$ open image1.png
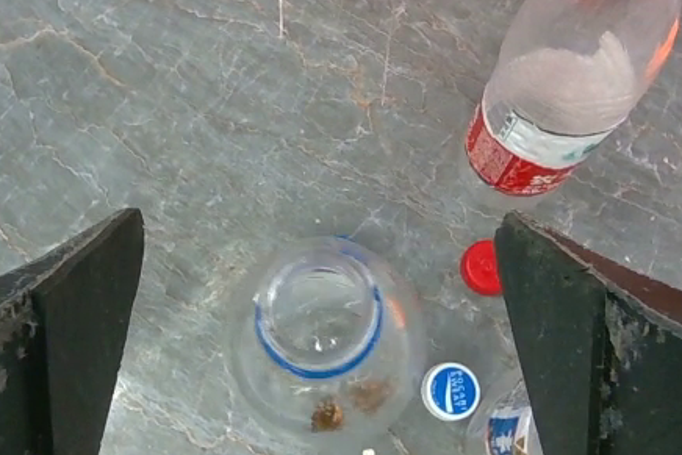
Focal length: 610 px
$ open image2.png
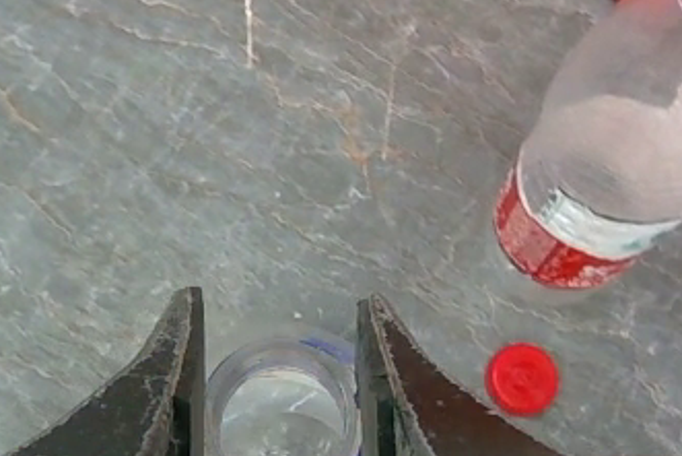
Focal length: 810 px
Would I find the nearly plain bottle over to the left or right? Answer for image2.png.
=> right
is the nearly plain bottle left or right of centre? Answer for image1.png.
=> right
